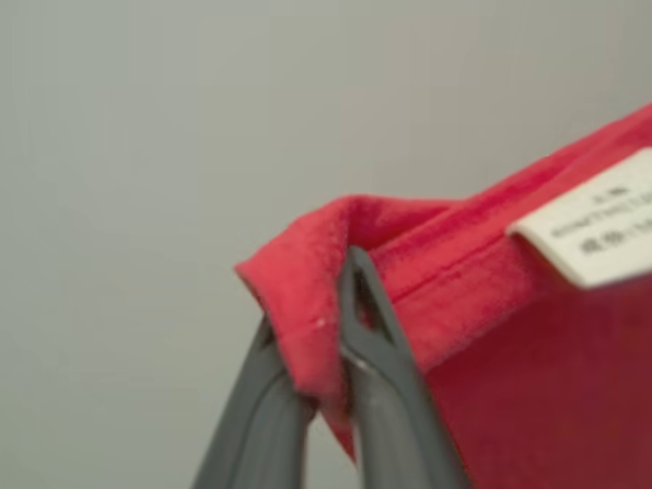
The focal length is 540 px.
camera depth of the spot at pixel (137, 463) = 19 inches
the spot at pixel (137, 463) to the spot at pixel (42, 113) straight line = 12 inches
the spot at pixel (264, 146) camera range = 17 inches
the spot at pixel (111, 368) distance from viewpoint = 18 inches
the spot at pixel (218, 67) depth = 16 inches
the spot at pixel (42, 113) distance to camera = 16 inches
